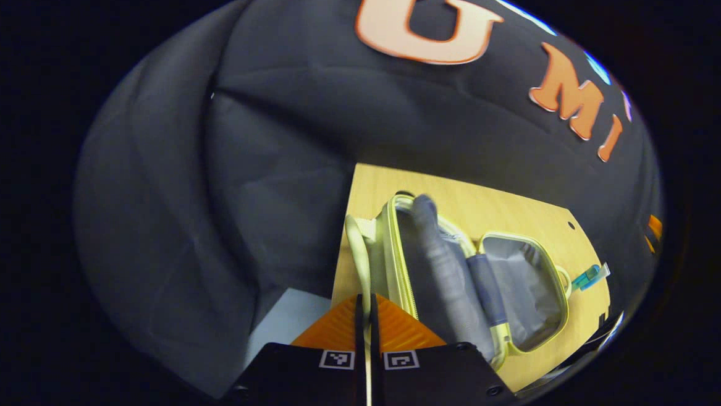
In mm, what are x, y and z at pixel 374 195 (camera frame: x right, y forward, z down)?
(35, 490, -21)

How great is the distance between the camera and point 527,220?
484mm

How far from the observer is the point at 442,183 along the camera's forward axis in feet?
1.902

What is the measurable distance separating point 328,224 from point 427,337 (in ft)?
2.018

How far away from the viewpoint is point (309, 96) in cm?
42.1

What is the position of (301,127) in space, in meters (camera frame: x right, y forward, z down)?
(-0.159, 0.486, -0.233)

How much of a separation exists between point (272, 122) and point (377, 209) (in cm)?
38.4

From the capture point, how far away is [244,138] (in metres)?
0.459

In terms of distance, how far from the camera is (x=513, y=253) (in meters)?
0.334

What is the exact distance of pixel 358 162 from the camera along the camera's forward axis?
1.968ft

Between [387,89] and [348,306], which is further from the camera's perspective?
[387,89]

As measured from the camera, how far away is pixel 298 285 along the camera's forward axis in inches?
31.47

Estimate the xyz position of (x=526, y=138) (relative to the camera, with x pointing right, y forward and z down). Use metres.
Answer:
(0.514, 0.425, -0.240)

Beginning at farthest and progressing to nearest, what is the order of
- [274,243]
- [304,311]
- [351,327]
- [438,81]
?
1. [304,311]
2. [274,243]
3. [438,81]
4. [351,327]

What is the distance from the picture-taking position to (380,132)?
0.507m

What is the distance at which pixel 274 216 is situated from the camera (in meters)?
0.599

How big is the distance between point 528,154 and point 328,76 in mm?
666

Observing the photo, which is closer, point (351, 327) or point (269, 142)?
point (351, 327)

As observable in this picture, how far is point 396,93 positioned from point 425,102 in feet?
0.260

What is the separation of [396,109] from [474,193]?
37.7cm

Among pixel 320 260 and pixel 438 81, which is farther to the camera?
pixel 320 260

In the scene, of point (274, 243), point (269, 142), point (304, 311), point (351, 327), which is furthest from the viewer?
point (304, 311)

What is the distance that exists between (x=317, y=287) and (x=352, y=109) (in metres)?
0.836
